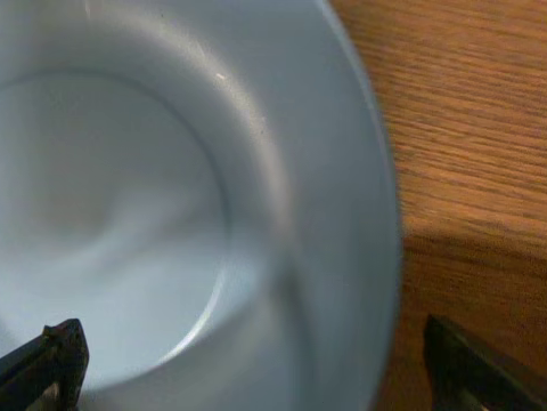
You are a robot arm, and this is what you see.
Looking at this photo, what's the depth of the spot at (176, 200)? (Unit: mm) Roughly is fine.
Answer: 132 mm
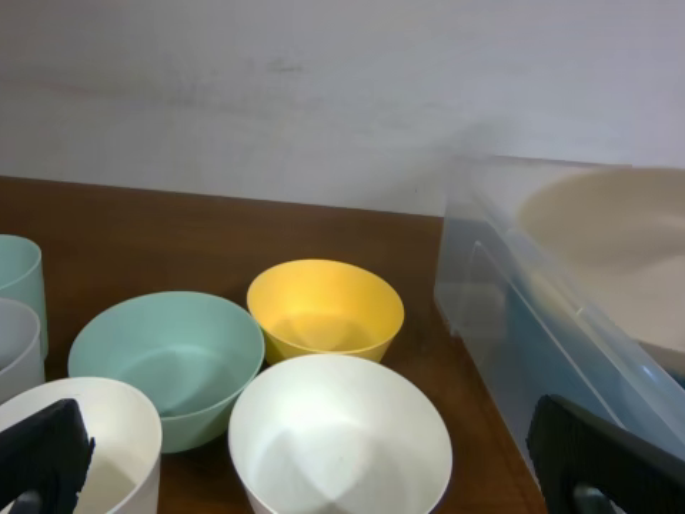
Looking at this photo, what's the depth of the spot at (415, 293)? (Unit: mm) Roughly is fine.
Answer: 465 mm
